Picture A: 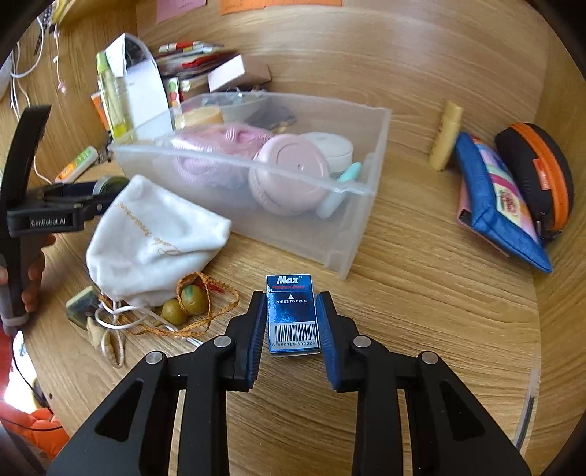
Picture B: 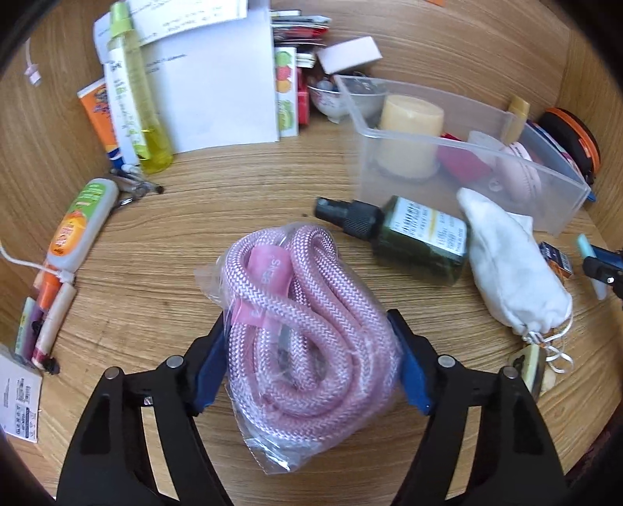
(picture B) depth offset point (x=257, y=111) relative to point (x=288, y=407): 14.3 cm.
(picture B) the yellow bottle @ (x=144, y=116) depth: 17.3 cm.
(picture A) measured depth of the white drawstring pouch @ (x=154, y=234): 14.3 cm.
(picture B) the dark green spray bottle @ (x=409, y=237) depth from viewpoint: 11.5 cm.
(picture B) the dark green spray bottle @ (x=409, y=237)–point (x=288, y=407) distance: 9.6 cm.
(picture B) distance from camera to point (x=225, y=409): 9.4 cm.
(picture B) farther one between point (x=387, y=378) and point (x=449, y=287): Point (x=449, y=287).
